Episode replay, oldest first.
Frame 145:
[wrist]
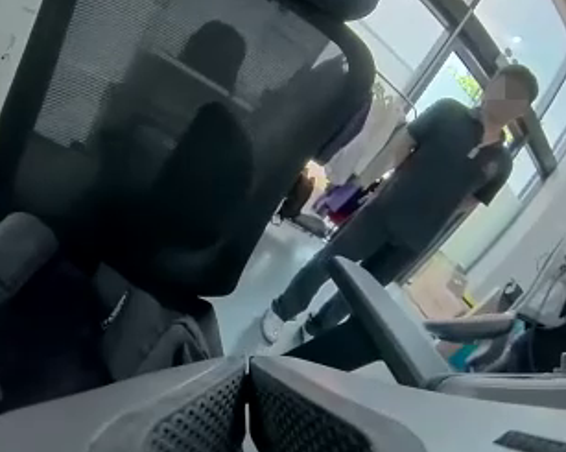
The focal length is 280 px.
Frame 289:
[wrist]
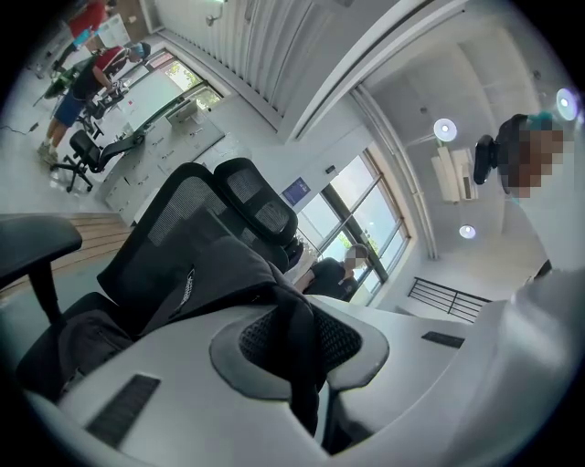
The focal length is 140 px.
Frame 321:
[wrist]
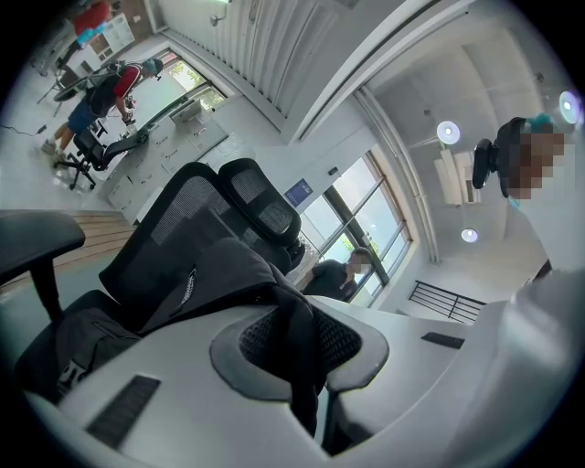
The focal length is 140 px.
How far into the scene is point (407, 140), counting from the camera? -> approx. 95.8 inches
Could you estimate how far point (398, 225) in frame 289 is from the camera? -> approx. 149.1 inches
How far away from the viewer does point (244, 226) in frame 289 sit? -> approx. 18.9 inches
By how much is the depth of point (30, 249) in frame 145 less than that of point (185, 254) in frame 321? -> 6.8 inches
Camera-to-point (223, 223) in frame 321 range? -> approx. 17.1 inches
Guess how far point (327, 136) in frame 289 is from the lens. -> approx. 96.8 inches
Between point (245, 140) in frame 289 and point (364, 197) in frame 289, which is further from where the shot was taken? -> point (364, 197) in frame 289
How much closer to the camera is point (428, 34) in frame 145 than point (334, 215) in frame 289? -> 31.1 inches
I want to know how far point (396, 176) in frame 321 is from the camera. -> approx. 122.1 inches
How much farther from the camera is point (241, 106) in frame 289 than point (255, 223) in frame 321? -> 53.6 inches
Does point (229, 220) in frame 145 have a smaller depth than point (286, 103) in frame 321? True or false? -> true
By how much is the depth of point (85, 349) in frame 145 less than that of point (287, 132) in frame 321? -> 67.0 inches
